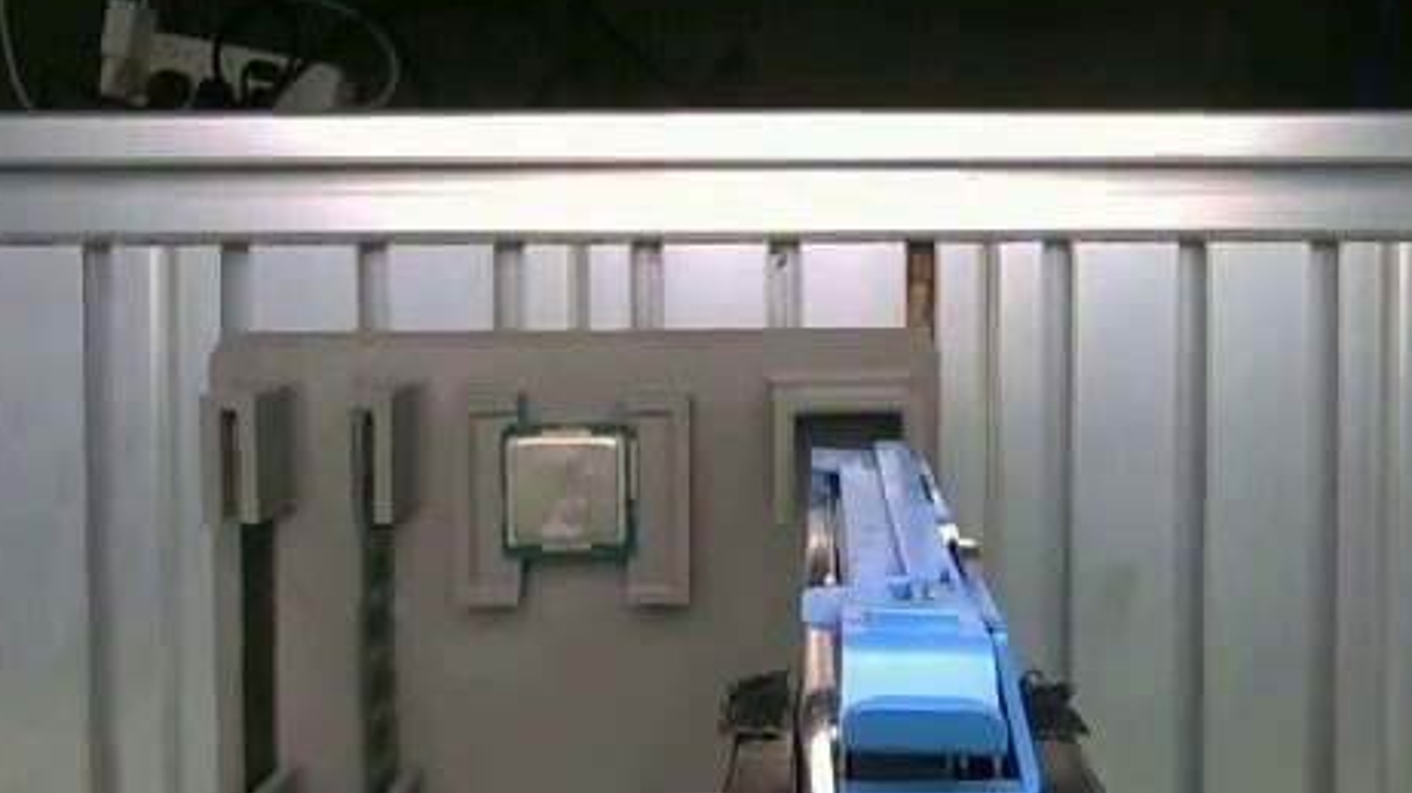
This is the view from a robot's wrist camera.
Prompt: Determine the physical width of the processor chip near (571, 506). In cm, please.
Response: I'd say 3.4 cm.

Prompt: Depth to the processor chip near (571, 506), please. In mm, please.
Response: Depth: 330 mm.

